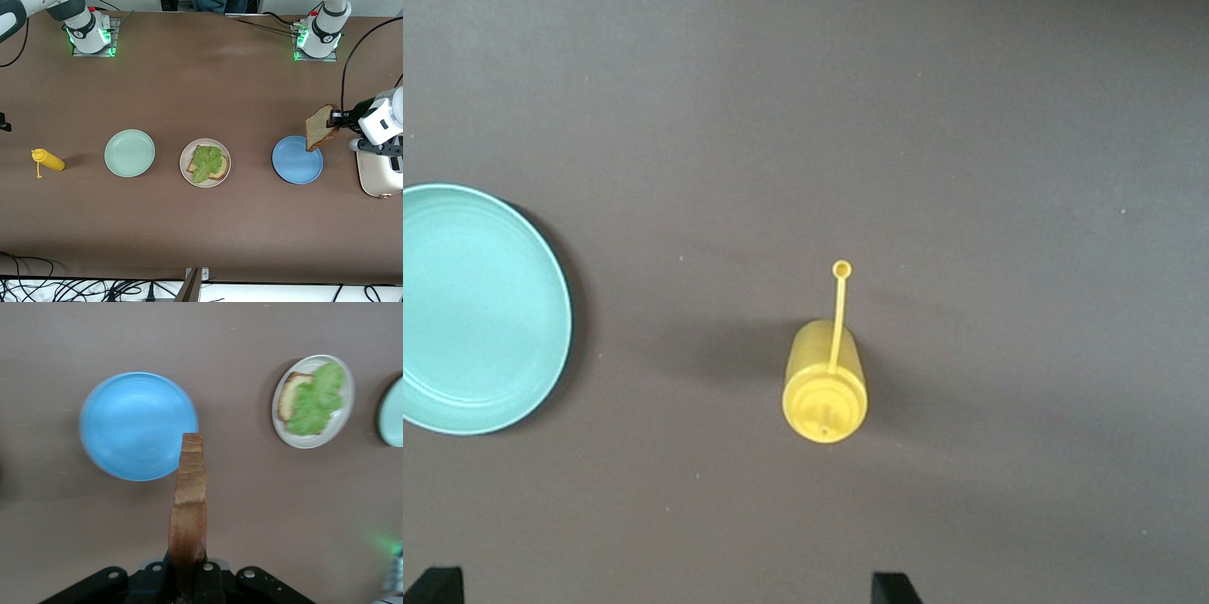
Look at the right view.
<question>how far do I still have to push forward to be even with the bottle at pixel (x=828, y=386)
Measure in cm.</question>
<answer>21.7 centimetres from the fingertips.</answer>
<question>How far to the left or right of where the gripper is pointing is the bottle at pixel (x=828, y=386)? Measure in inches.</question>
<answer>Roughly 2.8 inches to the right for the bottle at pixel (x=828, y=386).</answer>
